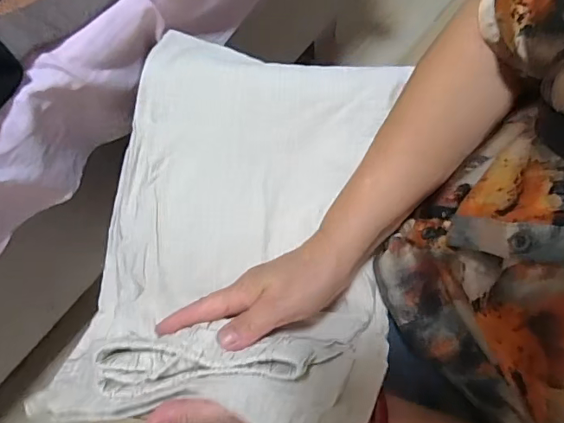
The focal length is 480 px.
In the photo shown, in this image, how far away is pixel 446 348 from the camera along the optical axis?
364mm

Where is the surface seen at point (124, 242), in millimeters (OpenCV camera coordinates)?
(-142, 28, 434)

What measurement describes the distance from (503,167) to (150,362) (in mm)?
276

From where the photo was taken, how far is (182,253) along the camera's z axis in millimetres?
425

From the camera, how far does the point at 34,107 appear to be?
45.2 centimetres

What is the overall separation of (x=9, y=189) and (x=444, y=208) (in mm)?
407

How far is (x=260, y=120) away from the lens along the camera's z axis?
1.505 feet

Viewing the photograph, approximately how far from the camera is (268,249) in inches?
17.09

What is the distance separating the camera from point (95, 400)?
13.22 inches

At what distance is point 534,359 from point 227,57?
1.309ft

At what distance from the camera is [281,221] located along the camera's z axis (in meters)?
0.44

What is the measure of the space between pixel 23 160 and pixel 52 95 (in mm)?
70

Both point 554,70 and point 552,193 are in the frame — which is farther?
point 554,70

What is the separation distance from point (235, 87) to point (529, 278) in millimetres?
322

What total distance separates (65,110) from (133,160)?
93 millimetres

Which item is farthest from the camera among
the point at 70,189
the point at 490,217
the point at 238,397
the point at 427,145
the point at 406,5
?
the point at 406,5

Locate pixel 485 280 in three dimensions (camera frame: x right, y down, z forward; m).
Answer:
(0.124, 0.042, 0.291)

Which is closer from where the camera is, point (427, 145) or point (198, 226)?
point (427, 145)

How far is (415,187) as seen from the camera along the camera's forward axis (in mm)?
365

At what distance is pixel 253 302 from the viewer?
343mm

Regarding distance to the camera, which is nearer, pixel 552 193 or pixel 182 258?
pixel 552 193

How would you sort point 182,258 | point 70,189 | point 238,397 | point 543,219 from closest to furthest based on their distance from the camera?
point 543,219 < point 238,397 < point 182,258 < point 70,189

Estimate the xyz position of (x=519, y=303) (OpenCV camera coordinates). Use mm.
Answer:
(129, 50, 260)
